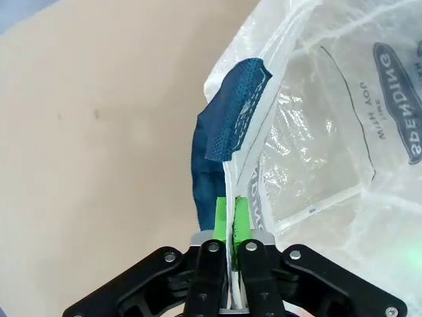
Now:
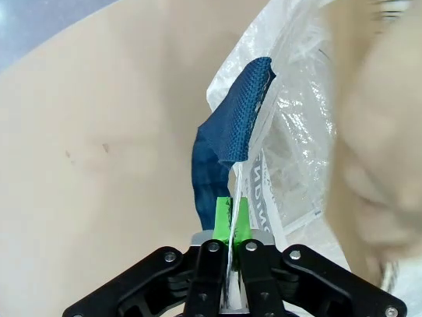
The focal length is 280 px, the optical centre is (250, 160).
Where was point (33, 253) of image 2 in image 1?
[17, 211]
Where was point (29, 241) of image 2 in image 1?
[16, 199]
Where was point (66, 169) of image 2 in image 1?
[59, 132]
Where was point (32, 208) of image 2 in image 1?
[22, 166]
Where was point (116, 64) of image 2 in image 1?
[121, 33]
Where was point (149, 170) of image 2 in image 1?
[140, 142]
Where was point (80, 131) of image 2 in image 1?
[78, 96]
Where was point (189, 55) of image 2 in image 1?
[195, 33]
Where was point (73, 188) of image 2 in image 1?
[64, 152]
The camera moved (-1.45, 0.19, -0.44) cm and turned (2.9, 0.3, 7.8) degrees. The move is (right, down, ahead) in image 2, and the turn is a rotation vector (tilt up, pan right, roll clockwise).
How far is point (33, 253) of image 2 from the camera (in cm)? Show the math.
Same point in image 1: (17, 211)
Lens distortion: too large to triangulate
Depth ≈ 31.4 cm
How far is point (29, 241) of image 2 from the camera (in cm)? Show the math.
Same point in image 1: (16, 199)
Lens distortion: too large to triangulate
Depth ≈ 31.4 cm
